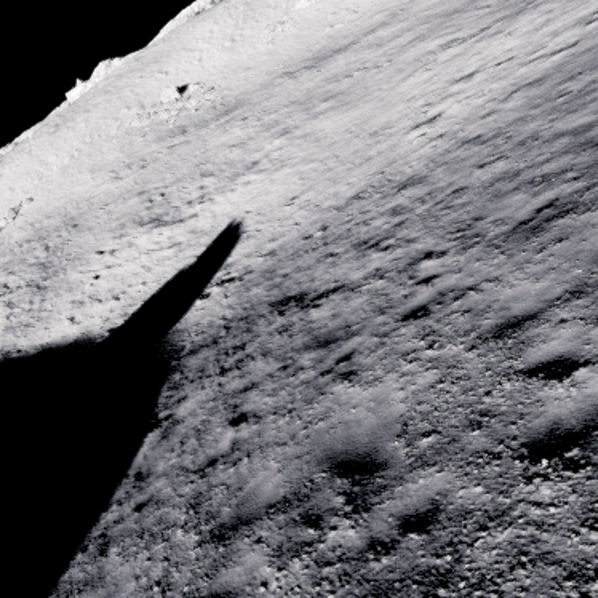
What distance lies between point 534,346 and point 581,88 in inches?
370

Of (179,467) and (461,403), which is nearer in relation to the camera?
(461,403)

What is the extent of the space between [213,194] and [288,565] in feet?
99.1

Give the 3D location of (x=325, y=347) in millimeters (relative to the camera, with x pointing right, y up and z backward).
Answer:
(551, -892, -9519)

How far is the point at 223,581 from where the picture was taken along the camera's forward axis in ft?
18.5

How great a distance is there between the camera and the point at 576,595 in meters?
3.00

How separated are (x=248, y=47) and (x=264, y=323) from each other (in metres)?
55.5

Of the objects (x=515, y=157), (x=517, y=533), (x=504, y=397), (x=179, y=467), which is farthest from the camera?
(x=515, y=157)

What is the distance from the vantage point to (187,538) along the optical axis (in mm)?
6981

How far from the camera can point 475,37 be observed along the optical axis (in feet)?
81.4

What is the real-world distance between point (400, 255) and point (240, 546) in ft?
22.5

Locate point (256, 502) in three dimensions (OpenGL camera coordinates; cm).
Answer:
(-48, -253, -655)

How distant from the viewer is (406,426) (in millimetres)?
5774

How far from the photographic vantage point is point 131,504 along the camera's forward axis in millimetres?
9353

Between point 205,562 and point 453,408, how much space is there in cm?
340

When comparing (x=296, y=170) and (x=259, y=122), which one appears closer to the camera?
(x=296, y=170)

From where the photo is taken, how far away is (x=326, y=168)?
24705 mm

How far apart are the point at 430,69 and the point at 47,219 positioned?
41331mm

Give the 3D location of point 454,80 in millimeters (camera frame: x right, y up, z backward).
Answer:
(6880, 9553, -21458)

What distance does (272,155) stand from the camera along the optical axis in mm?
32132

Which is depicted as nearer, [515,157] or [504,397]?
[504,397]

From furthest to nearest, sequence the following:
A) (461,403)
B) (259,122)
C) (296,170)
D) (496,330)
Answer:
(259,122) > (296,170) > (496,330) > (461,403)

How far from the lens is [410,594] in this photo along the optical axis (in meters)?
3.86
